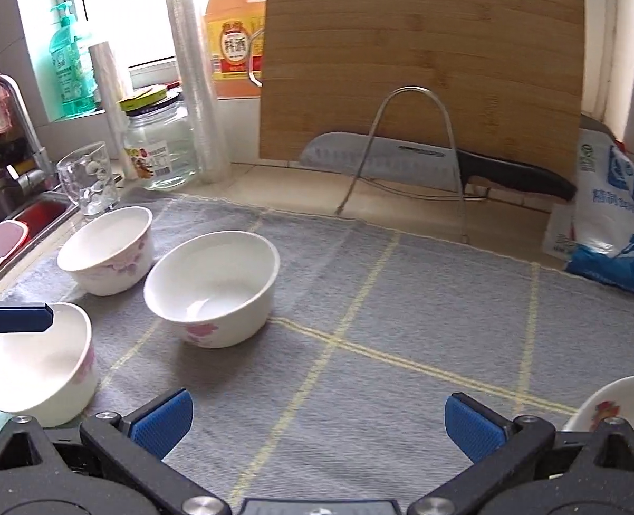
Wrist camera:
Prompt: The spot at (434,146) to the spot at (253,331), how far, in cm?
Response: 24.9cm

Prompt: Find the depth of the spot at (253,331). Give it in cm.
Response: 29.6cm

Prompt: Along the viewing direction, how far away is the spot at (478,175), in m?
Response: 0.364m

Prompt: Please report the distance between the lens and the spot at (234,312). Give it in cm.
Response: 26.3cm

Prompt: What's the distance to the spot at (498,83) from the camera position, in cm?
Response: 33.9cm

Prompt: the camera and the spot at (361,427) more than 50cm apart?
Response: Nope

